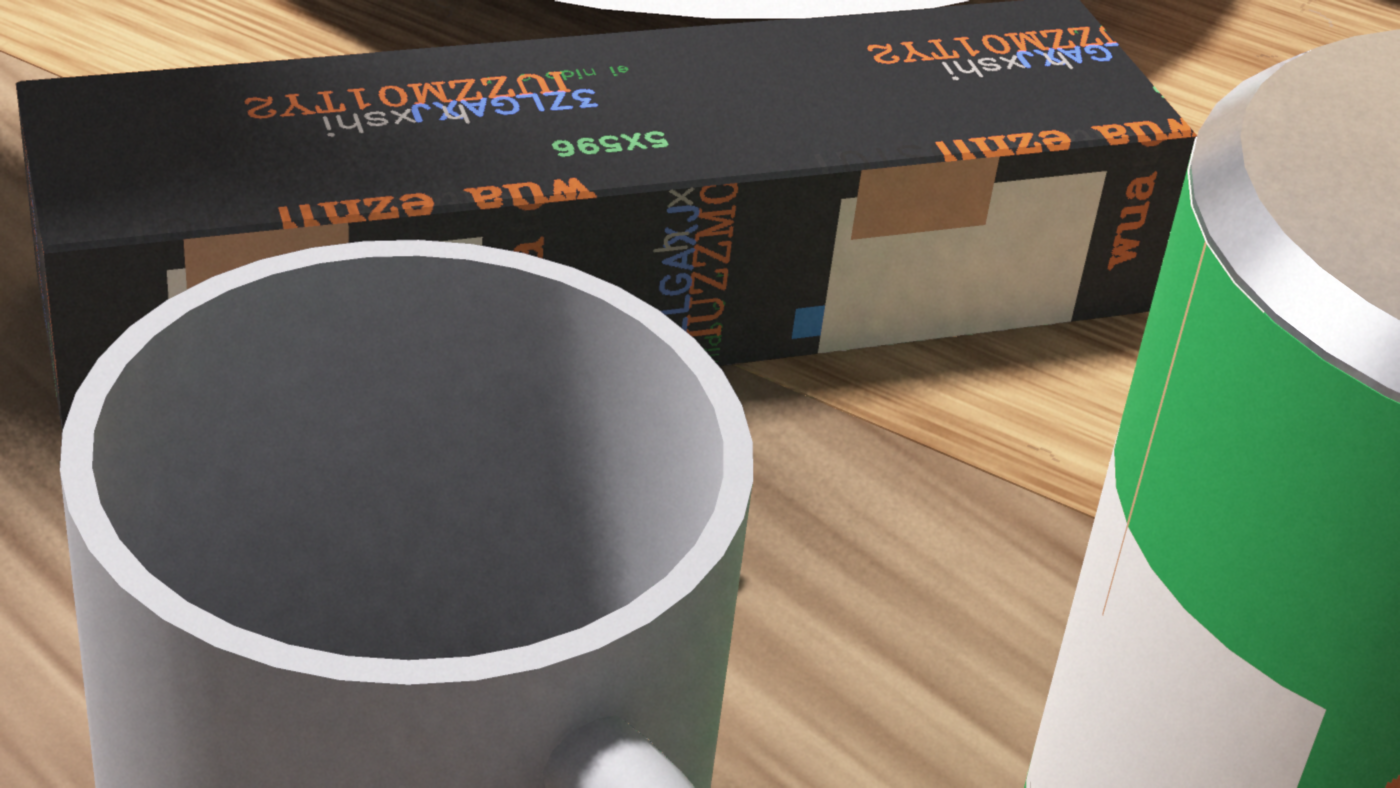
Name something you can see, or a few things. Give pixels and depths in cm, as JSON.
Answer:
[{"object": "box", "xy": [641, 174], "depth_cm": 34.3}]

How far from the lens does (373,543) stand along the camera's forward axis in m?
0.280

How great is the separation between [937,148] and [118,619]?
7.10 inches

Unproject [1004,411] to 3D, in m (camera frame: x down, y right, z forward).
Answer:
(0.003, 0.049, 0.366)

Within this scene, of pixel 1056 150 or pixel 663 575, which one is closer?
pixel 663 575

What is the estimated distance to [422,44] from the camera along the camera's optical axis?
1.443ft

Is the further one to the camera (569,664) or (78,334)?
(78,334)

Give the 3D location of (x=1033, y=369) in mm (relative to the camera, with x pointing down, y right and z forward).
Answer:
(-4, 55, 376)

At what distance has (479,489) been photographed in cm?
27.5

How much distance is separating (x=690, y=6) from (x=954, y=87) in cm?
6.5

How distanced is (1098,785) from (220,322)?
0.361 ft

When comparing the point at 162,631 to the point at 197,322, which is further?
the point at 197,322

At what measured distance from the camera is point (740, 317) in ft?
1.189

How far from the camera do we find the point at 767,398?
364 millimetres

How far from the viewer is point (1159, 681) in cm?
24.0

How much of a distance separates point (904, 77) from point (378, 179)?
9.1 cm

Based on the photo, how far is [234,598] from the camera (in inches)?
10.76

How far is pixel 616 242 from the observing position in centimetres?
34.5
